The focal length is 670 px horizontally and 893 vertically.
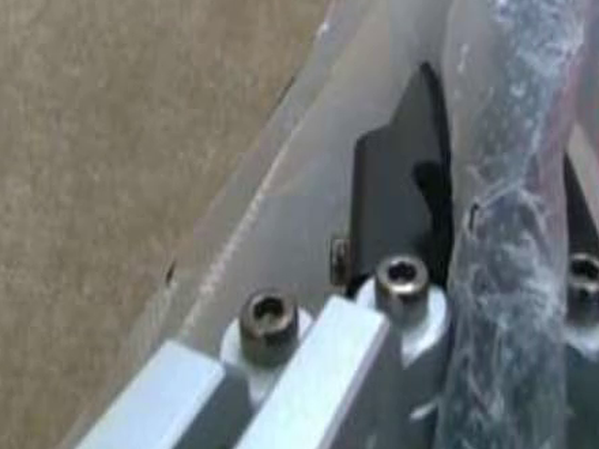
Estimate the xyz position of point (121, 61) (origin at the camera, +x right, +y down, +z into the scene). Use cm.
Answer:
(-14.6, -10.3, 57.3)

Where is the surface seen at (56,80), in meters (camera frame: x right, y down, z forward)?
(-0.193, -0.089, 0.562)

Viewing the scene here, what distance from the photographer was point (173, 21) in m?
0.594

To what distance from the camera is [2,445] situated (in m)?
0.449

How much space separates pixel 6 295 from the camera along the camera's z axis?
48.8 cm

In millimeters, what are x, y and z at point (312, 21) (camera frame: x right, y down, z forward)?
(13, -139, 599)

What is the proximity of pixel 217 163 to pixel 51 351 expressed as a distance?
0.152 meters

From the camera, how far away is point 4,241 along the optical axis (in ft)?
1.652

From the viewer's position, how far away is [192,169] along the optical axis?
0.533 meters

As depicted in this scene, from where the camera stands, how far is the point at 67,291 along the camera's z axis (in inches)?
19.29

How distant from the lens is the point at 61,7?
0.593 metres

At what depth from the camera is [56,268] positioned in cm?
49.7

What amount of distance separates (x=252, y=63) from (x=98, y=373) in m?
0.227

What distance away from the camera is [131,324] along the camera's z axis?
1.581ft
